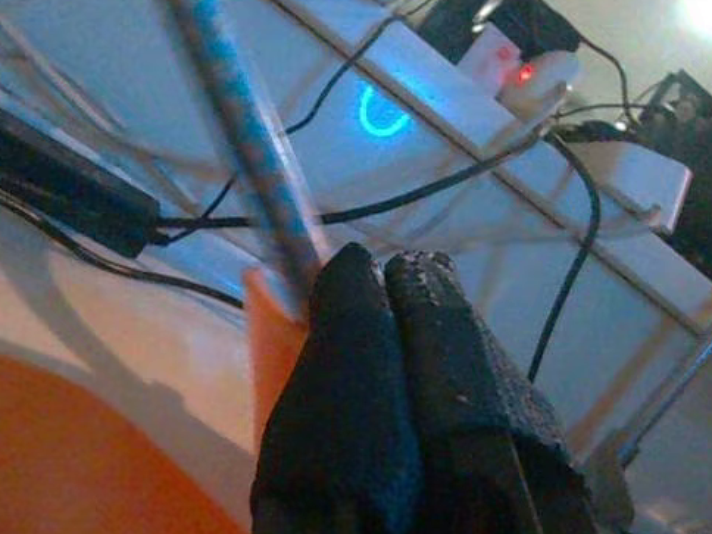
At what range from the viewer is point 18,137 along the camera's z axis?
347 millimetres

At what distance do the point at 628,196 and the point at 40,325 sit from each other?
1.309 feet

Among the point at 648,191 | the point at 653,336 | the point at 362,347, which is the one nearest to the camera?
the point at 362,347

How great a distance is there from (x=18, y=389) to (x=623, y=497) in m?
0.419

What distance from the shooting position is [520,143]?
16.65 inches

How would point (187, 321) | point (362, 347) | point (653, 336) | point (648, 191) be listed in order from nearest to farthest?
point (362, 347) → point (187, 321) → point (648, 191) → point (653, 336)

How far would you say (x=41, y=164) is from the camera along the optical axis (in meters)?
0.353

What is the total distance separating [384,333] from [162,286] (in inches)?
13.35

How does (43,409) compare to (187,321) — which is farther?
(187,321)

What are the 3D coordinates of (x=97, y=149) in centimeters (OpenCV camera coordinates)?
(-18.0, -8.1, 40.2)

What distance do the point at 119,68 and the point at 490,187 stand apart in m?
0.285

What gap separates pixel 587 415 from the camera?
1.755ft

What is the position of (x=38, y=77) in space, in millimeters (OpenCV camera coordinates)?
(-213, -127, 383)

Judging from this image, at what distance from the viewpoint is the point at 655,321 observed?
0.520m

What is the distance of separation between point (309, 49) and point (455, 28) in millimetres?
140

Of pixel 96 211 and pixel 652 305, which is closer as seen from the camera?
pixel 96 211

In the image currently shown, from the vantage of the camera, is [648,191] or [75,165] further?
[648,191]

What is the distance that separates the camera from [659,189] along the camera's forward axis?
44.5 centimetres

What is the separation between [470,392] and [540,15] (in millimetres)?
501

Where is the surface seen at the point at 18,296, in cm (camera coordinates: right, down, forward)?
(-14.8, 1.3, 25.3)

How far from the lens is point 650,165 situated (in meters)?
0.443

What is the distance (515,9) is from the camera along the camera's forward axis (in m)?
0.486

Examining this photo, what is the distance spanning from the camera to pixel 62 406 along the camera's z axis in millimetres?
197
